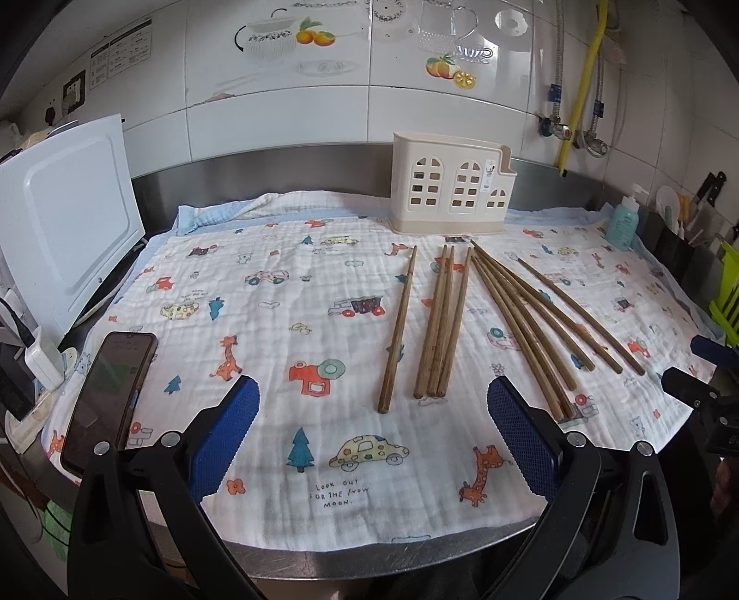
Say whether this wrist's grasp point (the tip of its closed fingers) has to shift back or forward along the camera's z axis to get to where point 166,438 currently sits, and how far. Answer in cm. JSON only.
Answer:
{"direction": "back", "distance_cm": 7.0}

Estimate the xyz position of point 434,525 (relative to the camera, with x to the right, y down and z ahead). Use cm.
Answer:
(3.6, 13.4, 12.6)

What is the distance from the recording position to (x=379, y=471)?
0.505 feet

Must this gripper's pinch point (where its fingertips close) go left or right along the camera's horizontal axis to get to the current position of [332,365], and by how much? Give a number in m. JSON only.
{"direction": "left", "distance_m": 0.032}

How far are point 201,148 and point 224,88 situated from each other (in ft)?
0.394

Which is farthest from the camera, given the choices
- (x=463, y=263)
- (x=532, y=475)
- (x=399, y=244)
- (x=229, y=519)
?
(x=399, y=244)

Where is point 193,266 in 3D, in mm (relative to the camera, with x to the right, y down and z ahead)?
(-241, -43, 326)

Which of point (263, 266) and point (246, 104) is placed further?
point (246, 104)

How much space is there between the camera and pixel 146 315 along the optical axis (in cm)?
24.7

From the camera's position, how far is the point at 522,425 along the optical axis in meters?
0.077

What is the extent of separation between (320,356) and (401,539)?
0.503ft

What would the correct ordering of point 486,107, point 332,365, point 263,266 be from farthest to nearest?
point 486,107 > point 263,266 > point 332,365

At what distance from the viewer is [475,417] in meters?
0.187

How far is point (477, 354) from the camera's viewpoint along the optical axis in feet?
0.772

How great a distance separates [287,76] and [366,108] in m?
0.150

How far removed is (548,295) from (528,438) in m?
0.289

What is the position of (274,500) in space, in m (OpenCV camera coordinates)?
(-0.060, 0.123, 0.134)

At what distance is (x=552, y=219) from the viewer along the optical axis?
534 millimetres

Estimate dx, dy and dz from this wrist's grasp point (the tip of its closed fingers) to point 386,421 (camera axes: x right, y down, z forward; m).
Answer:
(0.010, 0.051, 0.055)

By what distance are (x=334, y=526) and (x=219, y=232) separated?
42.6 cm

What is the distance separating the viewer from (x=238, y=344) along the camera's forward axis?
0.759 ft

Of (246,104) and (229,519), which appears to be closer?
(229,519)

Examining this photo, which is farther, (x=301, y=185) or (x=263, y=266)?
(x=301, y=185)

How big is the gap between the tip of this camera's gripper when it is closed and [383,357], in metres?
0.102

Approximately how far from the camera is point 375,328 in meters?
0.257

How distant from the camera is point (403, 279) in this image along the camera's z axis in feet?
1.036

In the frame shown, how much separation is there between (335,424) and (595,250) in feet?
1.771
